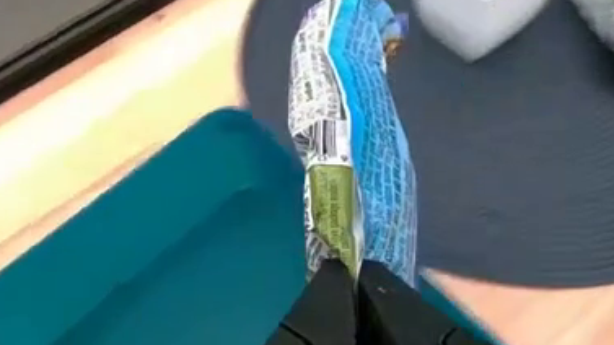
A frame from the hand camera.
Is point (437, 319) in front of point (233, 10), as seen from the camera? Reply YES or NO.
YES
closer one? point (482, 275) / point (223, 4)
Reply in plain English.
Point (482, 275) is in front.
depth from camera for point (191, 192)
Reply in plain English.
It's 31.7 cm away.
Distance of point (546, 74) from the lens? Reply in plain English.
36.3 cm.
